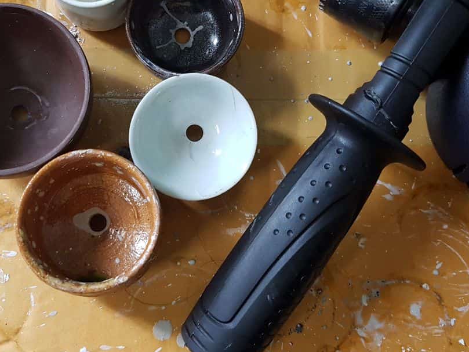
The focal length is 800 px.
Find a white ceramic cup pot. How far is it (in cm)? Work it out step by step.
Pixel: (193, 137)
Edges: (130, 147), (255, 126)
Size in the image = √((255 − 130)² + (147 − 126)²) = 127 px
True size ≈ 6.2 cm
Depth = focal length × true size / size in the image = 800 × 6.2 / 127 = 39.1 cm
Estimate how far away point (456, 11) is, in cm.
34.9
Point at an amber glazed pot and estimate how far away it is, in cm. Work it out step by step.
Pixel: (88, 223)
Edges: (50, 286), (126, 160)
Size in the image = √((126 − 50)² + (286 − 160)²) = 147 px
True size ≈ 7.0 cm
Depth = focal length × true size / size in the image = 800 × 7.0 / 147 = 38.1 cm
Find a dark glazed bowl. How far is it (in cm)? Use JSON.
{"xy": [1, 90], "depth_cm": 39.9}
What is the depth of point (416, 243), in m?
0.40
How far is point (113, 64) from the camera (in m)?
0.41
